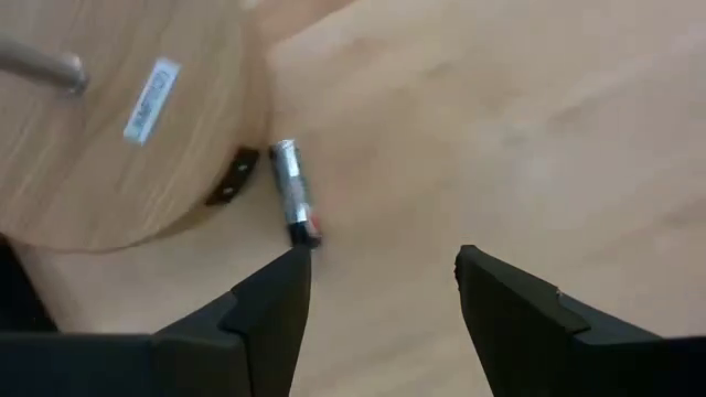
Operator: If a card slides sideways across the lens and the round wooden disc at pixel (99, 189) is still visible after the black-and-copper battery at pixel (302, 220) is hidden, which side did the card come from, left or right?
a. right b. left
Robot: a.
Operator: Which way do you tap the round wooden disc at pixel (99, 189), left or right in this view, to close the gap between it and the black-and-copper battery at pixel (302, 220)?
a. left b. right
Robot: b.
